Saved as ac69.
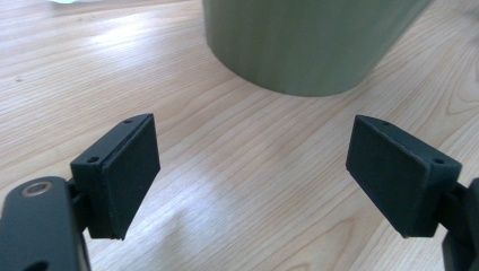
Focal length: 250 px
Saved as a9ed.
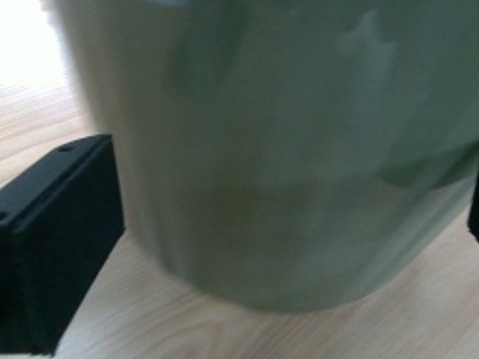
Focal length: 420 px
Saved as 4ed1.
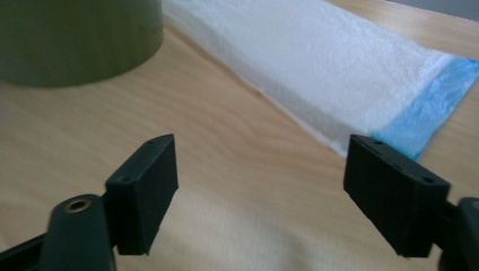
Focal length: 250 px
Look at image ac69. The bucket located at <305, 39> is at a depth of 15 cm.
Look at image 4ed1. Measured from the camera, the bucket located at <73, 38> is 18 cm away.
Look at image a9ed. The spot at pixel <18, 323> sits 7 cm from the camera.
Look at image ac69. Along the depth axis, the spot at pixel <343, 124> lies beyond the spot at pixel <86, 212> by 12 cm.
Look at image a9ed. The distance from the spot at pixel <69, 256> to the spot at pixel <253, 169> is 4 cm.
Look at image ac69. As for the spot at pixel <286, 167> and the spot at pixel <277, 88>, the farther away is the spot at pixel <277, 88>.
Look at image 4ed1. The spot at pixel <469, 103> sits 22 cm from the camera.
